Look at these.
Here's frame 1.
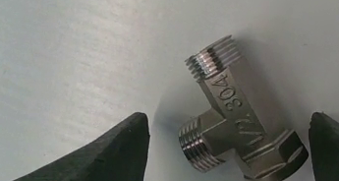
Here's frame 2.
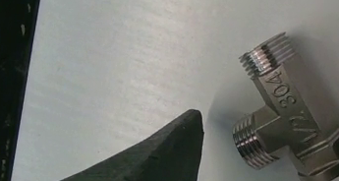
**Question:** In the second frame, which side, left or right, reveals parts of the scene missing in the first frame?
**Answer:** left

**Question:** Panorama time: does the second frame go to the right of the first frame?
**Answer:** no

